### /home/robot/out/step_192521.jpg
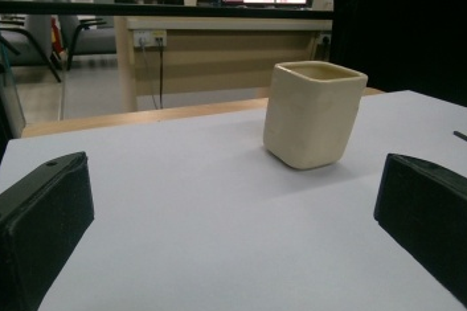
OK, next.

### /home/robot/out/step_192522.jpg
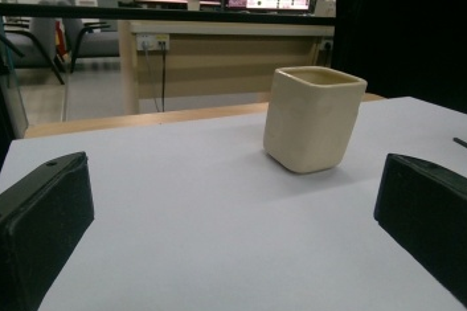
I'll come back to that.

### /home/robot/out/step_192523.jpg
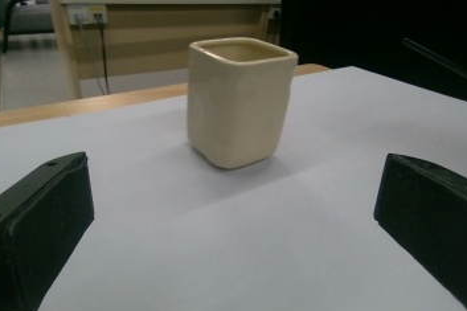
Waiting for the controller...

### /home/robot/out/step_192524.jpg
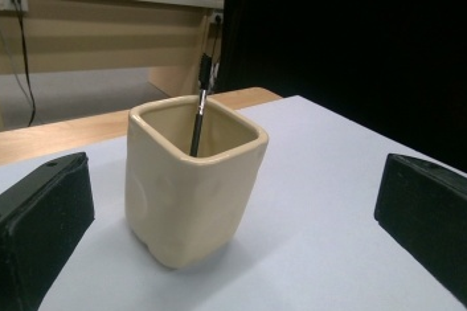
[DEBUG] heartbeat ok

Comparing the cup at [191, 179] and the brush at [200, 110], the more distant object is the brush.
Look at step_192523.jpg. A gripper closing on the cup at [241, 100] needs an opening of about 0.10 metres.
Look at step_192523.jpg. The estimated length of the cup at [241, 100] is 0.14 metres.
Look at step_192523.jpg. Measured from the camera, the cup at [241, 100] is 0.24 metres away.
